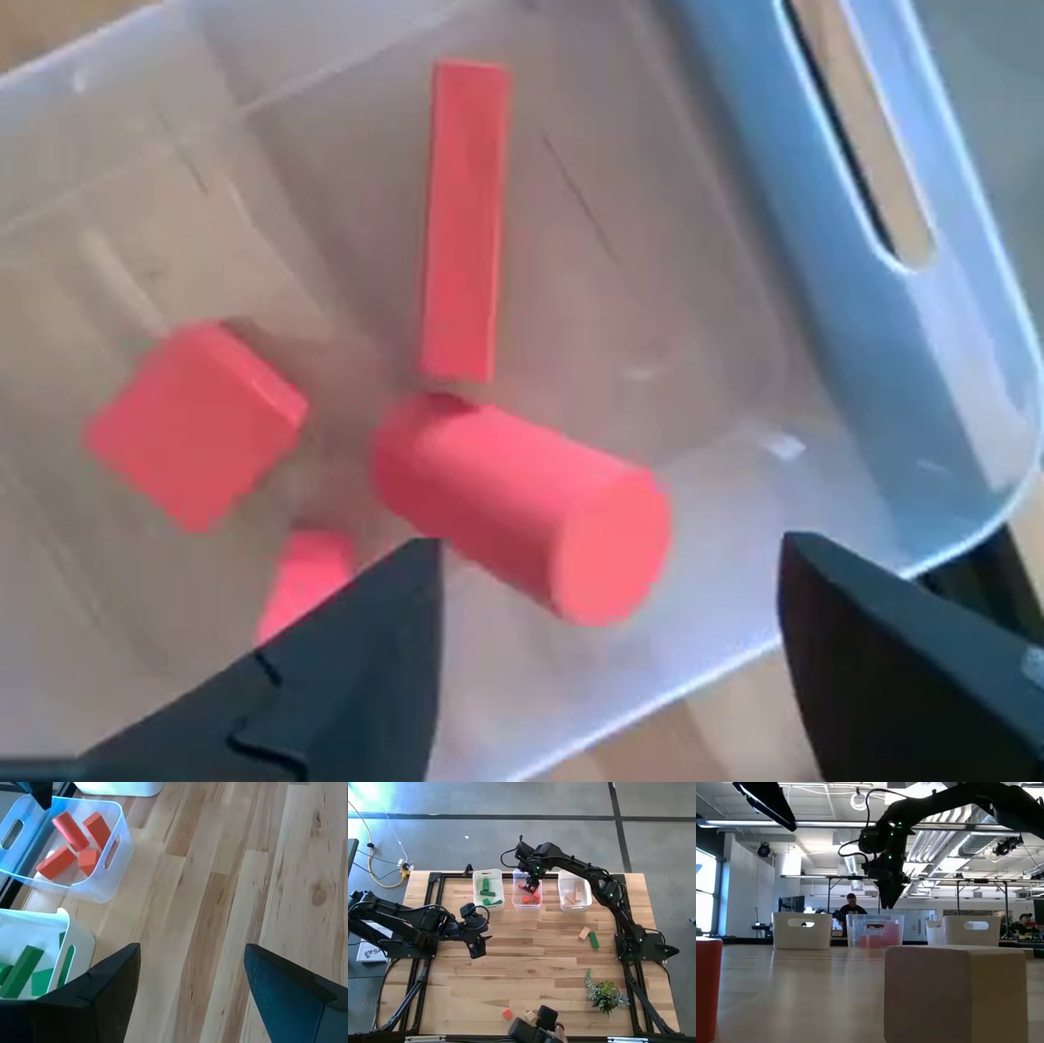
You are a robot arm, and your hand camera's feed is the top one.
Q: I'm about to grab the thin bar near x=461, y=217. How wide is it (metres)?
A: 0.016m
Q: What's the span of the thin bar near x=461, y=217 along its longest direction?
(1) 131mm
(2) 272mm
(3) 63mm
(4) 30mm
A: 3
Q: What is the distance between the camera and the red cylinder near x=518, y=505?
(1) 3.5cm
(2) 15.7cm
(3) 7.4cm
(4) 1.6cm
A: 2
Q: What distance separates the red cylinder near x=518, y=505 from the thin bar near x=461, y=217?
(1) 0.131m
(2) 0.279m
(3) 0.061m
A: 3
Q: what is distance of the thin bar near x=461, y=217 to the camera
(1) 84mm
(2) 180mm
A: 2
